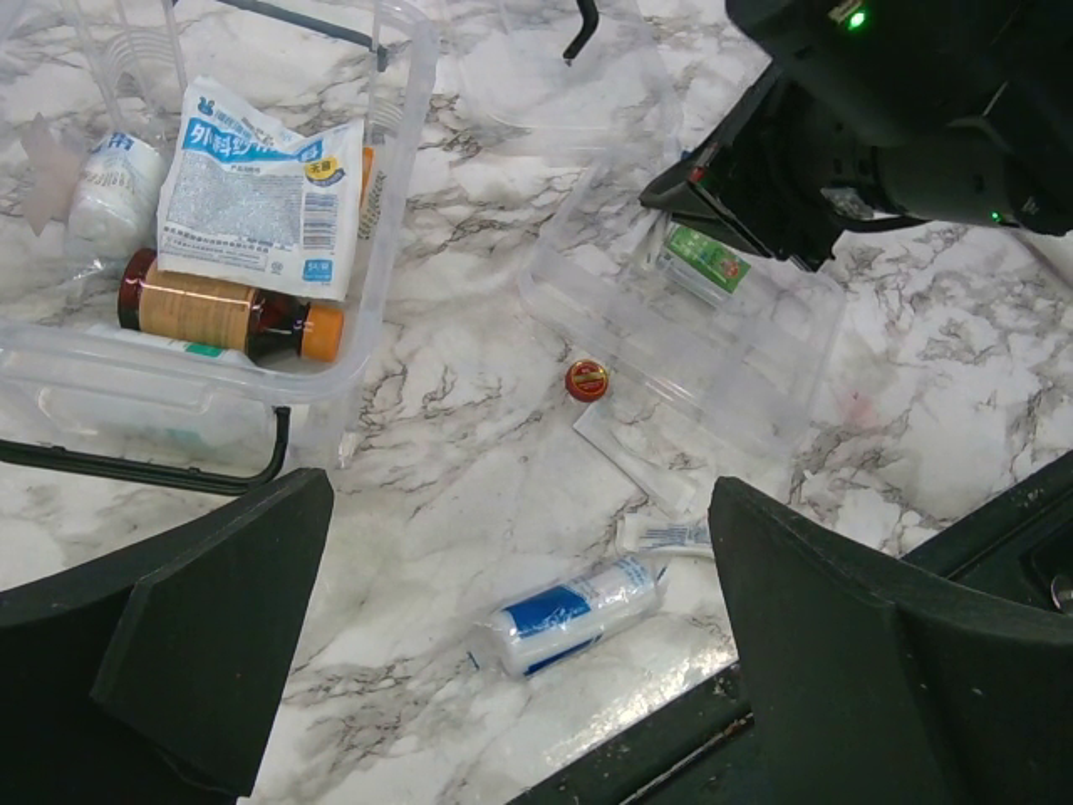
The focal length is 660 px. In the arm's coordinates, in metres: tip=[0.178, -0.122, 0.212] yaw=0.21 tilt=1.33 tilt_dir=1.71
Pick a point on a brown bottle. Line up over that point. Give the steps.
Brown bottle: at (222, 314)
Spot straight below the gripper: (413, 619)
Error right in the image ≈ -0.106 m
Error up in the image ≈ 0.129 m
Image right, in the arm's axes = (cos(yaw), sin(yaw)) = (cos(0.21), sin(0.21)) = (0.978, 0.208)
Image up, in the arm's axes = (-sin(yaw), cos(yaw)) = (-0.208, 0.978)
Move = error right * image right + error up * image up = -0.106 * (0.978, 0.208) + 0.129 * (-0.208, 0.978) = (-0.131, 0.104) m
Goal = tip + move = (0.178, -0.122) + (-0.131, 0.104) = (0.047, -0.018) m
Length of the move = sqrt((-0.131)^2 + 0.104^2) = 0.167 m
Lined up already (within 0.02 m)? 0.167 >= 0.02, so no
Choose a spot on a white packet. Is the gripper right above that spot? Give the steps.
White packet: at (259, 197)
Spot straight below the gripper: (413, 619)
Error right in the image ≈ -0.098 m
Error up in the image ≈ 0.188 m
Image right, in the arm's axes = (cos(yaw), sin(yaw)) = (cos(0.21), sin(0.21)) = (0.978, 0.208)
Image up, in the arm's axes = (-sin(yaw), cos(yaw)) = (-0.208, 0.978)
Move = error right * image right + error up * image up = -0.098 * (0.978, 0.208) + 0.188 * (-0.208, 0.978) = (-0.135, 0.163) m
Goal = tip + move = (0.178, -0.122) + (-0.135, 0.163) = (0.043, 0.041) m
Length of the move = sqrt((-0.135)^2 + 0.163^2) = 0.212 m
Lined up (within 0.02 m)? 0.212 >= 0.02, so no
